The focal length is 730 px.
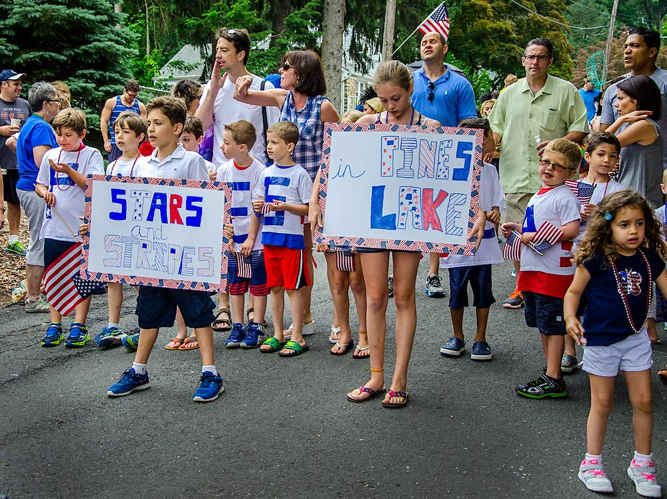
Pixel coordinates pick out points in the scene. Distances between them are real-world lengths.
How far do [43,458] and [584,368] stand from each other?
2.84m

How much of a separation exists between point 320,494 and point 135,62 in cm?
2103

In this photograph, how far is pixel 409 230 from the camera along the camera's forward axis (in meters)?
4.49

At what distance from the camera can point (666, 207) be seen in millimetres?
4676

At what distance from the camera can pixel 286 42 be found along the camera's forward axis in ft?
68.3

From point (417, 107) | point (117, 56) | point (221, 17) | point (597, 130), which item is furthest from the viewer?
point (221, 17)

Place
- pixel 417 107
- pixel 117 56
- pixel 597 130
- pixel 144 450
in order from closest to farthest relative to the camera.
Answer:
pixel 144 450
pixel 597 130
pixel 417 107
pixel 117 56

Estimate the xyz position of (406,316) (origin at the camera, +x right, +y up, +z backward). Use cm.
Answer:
(46, -42, -459)

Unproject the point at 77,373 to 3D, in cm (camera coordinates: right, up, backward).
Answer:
(-187, -90, -530)

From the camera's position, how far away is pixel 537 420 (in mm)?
4328

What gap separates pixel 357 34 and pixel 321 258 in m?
15.0

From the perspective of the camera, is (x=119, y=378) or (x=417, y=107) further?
(x=417, y=107)

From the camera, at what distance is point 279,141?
18.4 feet

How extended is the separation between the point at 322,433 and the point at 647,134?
3.23 m

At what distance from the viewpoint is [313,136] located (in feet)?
19.1

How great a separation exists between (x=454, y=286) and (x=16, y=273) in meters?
5.68

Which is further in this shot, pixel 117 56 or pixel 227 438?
pixel 117 56

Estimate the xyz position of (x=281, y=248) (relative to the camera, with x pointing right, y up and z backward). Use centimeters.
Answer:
(-41, 1, -576)

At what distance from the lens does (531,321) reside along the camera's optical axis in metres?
4.98

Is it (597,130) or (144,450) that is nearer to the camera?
(144,450)

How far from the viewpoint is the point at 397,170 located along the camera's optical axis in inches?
179

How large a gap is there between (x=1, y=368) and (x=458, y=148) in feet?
12.2

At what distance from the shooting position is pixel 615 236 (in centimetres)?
356
